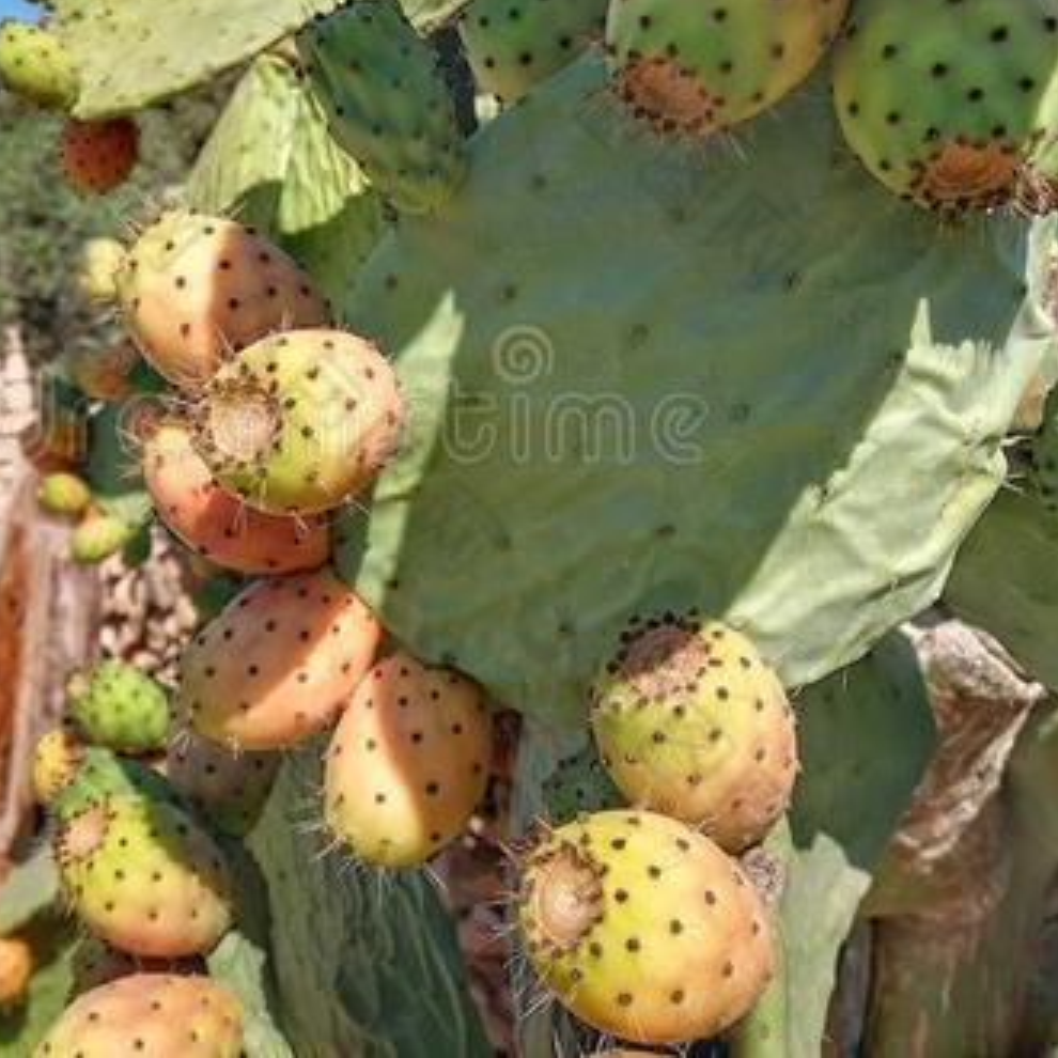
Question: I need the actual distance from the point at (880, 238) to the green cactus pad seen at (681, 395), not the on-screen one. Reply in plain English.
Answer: The straight-line distance between the point at (880, 238) and the green cactus pad seen at (681, 395) is 6.7 cm.

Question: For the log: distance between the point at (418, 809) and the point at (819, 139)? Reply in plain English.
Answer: The vector from the point at (418, 809) to the point at (819, 139) has a length of 20.9 cm.

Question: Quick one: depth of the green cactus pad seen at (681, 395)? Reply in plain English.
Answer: From the viewpoint of this photo, the green cactus pad seen at (681, 395) is 62.2 cm away.

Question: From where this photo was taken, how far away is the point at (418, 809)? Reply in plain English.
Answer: Seen from the camera, the point at (418, 809) lies at a depth of 62.7 cm.

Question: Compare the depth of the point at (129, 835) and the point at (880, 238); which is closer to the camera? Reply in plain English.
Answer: Checking the point at (129, 835) against the point at (880, 238), the one with less depth is the point at (880, 238).

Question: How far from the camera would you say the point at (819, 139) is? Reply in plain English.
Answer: Measured from the camera, the point at (819, 139) is 62.0 cm away.

